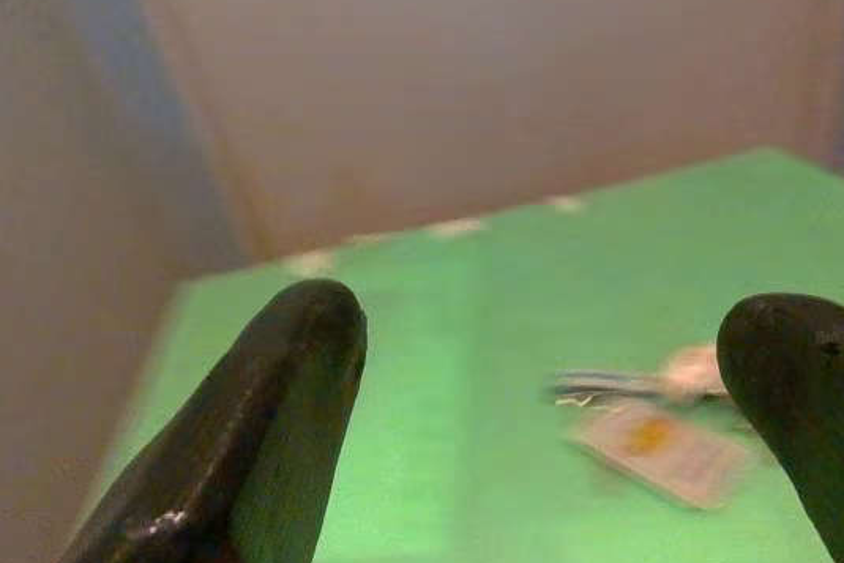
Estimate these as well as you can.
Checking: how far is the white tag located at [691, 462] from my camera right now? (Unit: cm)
34.5 centimeters.
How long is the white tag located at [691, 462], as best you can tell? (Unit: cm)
9.0 centimeters.
